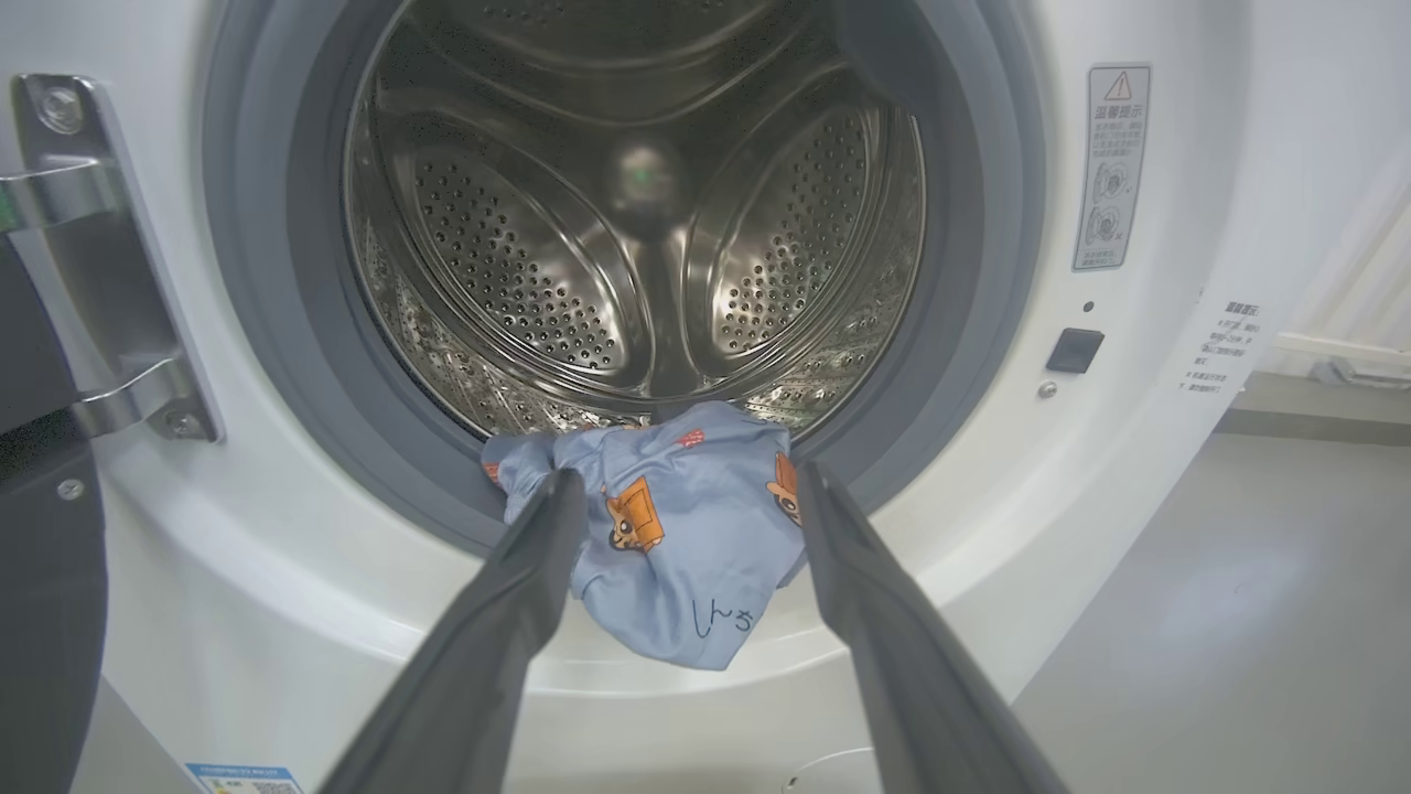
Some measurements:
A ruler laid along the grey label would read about 0.08 m.
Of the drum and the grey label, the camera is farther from the drum.
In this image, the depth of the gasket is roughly 0.24 m.
